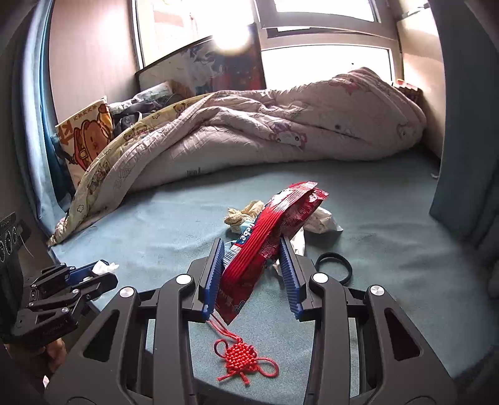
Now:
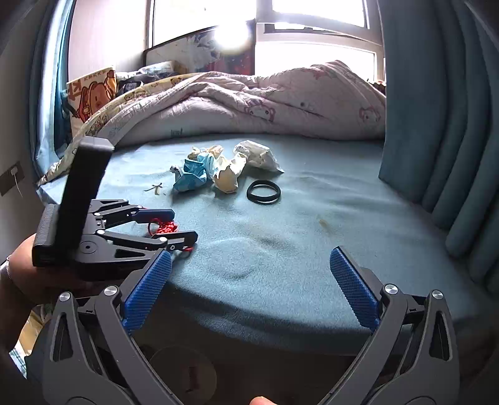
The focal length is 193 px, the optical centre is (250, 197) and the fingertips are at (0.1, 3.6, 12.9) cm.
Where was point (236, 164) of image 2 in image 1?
[297, 240]
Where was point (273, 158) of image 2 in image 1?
[333, 221]
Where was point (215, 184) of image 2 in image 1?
[276, 268]
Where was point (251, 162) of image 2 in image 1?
[308, 227]
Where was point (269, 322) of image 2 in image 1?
out of view
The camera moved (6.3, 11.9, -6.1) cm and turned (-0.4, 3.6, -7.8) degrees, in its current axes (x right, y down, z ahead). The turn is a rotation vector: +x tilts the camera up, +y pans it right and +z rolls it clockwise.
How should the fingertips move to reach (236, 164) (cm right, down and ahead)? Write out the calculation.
In image 1: (297, 240)
Lens distortion: small
Without the rotation = (297, 240) rotated by (0.4, -3.6, 7.8) degrees = (278, 243)
Shift in y = 243 - 164 = 79 px
Pixels from centre = 243 - 197 = 46 px
Depth = (focal length * move down - pixels from centre * move ahead) / shift = (193 * 11.9 - 46 * (-6.1)) / 79 = (2296.7 - (-280.6)) / 79 = 2577.3 / 79 = 32.6 cm
Right of the camera = (x - centre x) * depth / focal length = (236 - 250) * 32.6 / 193 = -2.4 cm
Down from the camera = (y - centre y) * depth / focal length = (164 - 197) * 32.6 / 193 = -5.6 cm
Offset = (right, down, depth) - fingertips = (-2.4, -5.6, 32.6) - (0.1, 3.6, 12.9) = (-2.5, -9.2, 19.7) cm
Between the fingers? no
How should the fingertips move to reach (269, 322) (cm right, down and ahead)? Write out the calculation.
In image 1: out of view, so can't triangulate
Depth by eye ~ 13.4 cm
Right of the camera ~ 1.6 cm
Down from the camera ~ 10.3 cm
Offset = (right, down, depth) - fingertips = (1.6, 10.3, 13.4) - (0.1, 3.6, 12.9) = (1.5, 6.7, 0.5) cm
Between the fingers? no
